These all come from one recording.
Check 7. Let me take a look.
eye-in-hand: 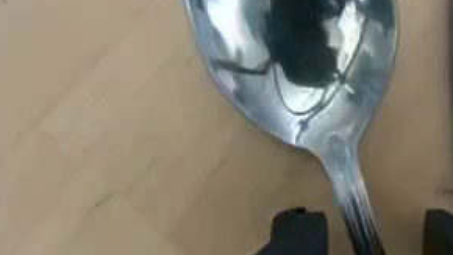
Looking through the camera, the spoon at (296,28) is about 92 mm away.
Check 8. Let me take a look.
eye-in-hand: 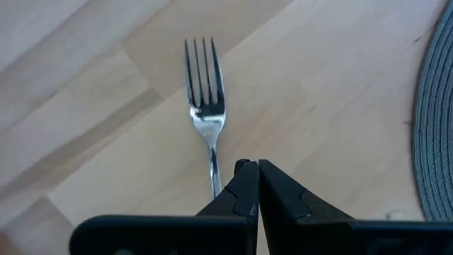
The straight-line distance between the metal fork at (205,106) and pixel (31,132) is 115 mm.
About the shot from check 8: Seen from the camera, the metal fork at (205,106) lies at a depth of 153 mm.
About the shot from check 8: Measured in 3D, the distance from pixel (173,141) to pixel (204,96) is 37 mm.
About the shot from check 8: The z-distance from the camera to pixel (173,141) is 155 mm.
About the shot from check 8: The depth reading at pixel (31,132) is 148 mm.
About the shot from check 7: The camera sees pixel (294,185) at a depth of 98 mm.
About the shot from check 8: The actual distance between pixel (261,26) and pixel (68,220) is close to 185 mm.
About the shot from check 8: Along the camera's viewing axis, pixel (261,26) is 150 mm out.
